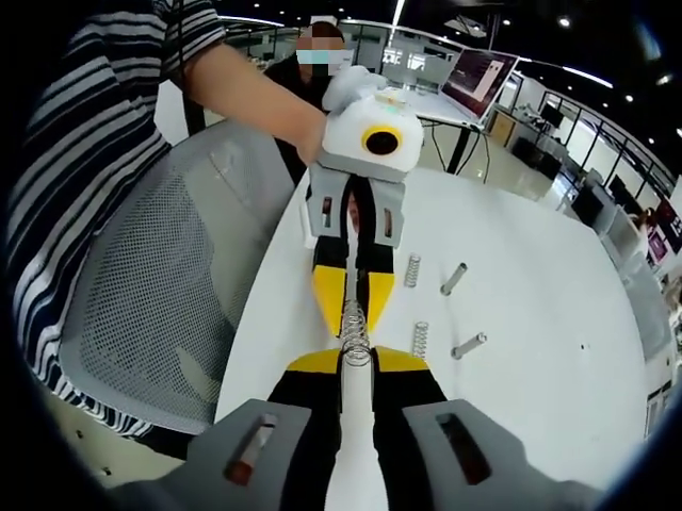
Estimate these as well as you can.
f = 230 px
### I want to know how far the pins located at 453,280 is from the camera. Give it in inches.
10.5 in

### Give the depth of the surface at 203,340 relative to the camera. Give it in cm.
20.6 cm

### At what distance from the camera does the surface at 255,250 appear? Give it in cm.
31.6 cm

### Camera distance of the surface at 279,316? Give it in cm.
24.7 cm

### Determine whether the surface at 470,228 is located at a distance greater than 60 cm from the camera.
no

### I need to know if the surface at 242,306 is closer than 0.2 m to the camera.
no

